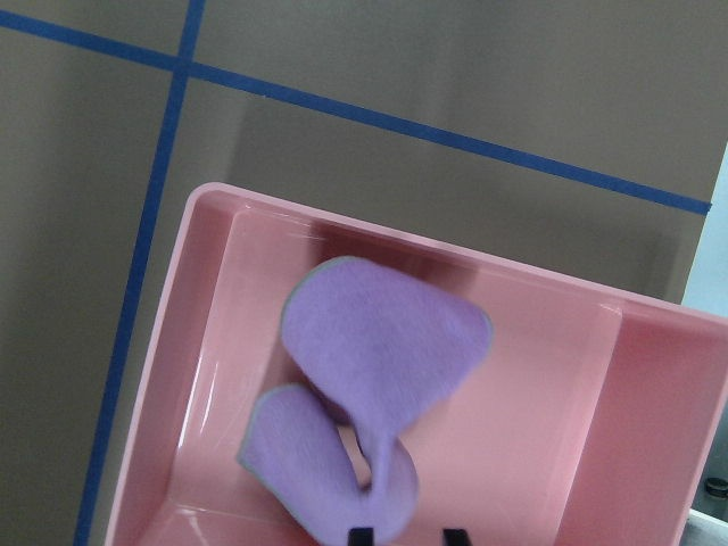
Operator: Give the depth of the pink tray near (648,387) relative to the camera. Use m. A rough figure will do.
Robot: Approximately 0.36 meters.
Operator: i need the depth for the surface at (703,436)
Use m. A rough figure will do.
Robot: It's about 0.31 meters away.
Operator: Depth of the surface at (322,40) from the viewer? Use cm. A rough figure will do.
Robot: 36 centimeters.
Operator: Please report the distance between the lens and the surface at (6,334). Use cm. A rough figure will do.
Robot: About 36 centimeters.
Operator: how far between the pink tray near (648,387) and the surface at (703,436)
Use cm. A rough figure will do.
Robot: Straight line: 5 centimeters.
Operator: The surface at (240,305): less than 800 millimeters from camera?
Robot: Yes
